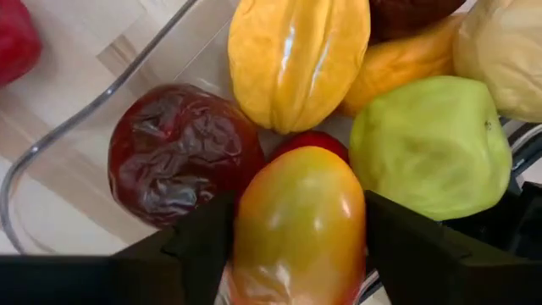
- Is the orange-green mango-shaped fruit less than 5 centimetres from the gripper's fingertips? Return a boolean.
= True
